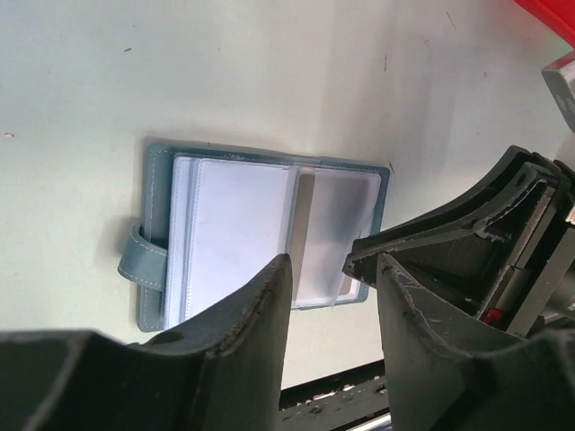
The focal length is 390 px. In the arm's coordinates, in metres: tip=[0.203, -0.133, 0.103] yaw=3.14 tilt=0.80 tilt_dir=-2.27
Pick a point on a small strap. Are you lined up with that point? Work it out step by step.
Small strap: at (143, 265)
Where the gripper would land if lowered straight down: (250, 211)
Error right in the picture ~ -0.059 m
Error up in the picture ~ -0.017 m
Picture right, in the arm's axes = (cos(yaw), sin(yaw)) = (cos(3.14), sin(3.14)) = (-1.000, 0.002)
Picture up, in the arm's axes = (-sin(yaw), cos(yaw)) = (-0.002, -1.000)
Move = error right * picture right + error up * picture up = -0.059 * (-1.000, 0.002) + (-0.017) * (-0.002, -1.000) = (0.059, 0.017) m
Target = tip + move = (0.203, -0.133) + (0.059, 0.017) = (0.262, -0.116) m
Distance to move = sqrt(0.059**2 + 0.017**2) = 0.061 m
Lined up (within 0.02 m)? 0.061 >= 0.02, so no
